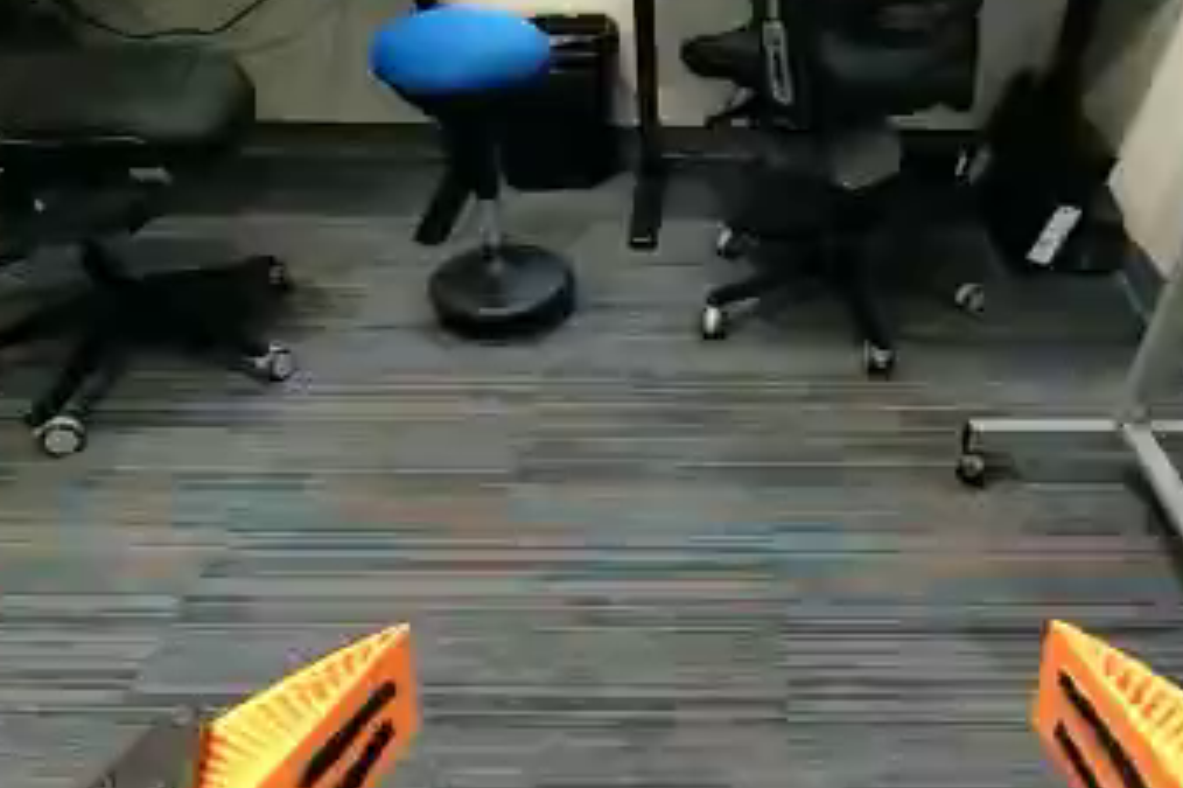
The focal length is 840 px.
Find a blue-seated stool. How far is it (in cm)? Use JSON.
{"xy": [460, 64], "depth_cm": 145.0}
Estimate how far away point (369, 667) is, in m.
0.172
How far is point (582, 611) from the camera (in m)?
1.275
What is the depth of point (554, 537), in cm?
138.7
